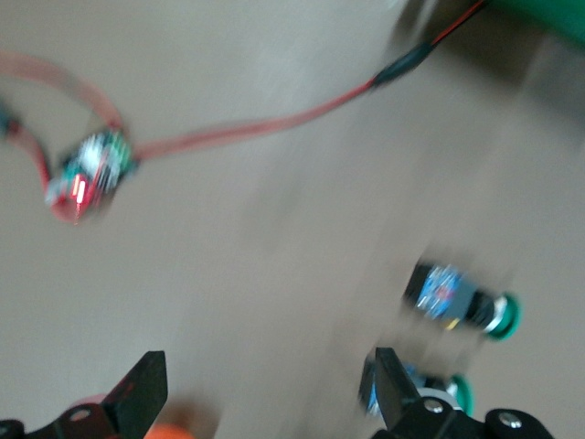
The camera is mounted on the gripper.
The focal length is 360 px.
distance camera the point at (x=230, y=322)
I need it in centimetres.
I'd estimate 27.3 cm.
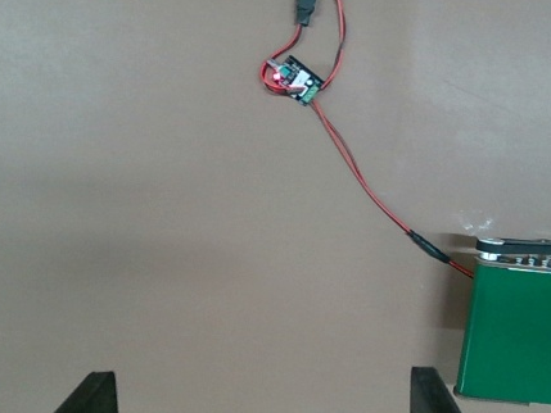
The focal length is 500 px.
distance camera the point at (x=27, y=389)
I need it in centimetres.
I'd estimate 62.8 cm.
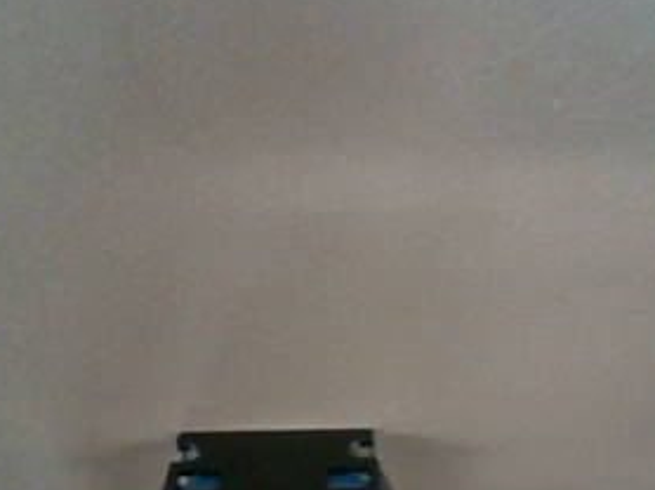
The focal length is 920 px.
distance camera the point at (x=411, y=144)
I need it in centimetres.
I'd estimate 12.9 cm.
